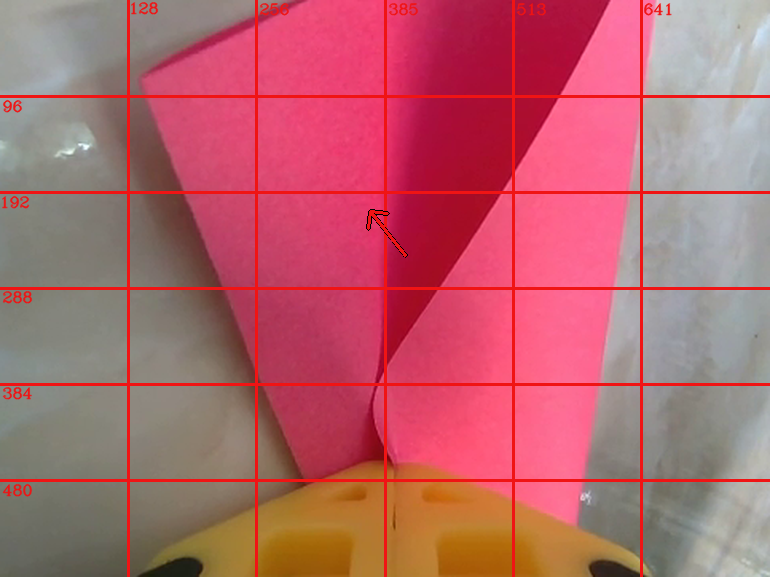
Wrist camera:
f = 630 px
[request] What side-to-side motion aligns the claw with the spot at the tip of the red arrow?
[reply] Left: 0.003 metres.
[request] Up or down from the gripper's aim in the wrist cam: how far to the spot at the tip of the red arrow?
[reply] Up: 0.044 metres.
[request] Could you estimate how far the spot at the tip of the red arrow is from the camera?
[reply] Roughly 0.077 metres.
